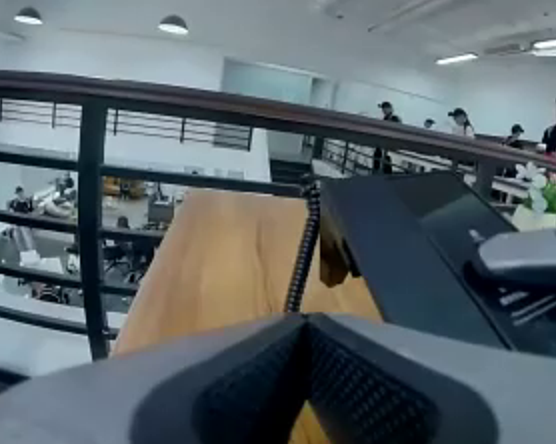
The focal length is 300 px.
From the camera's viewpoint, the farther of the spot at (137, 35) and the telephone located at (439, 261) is the spot at (137, 35).
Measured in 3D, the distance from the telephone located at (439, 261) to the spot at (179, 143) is 5.95 m.
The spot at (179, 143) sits 5.55 m from the camera.
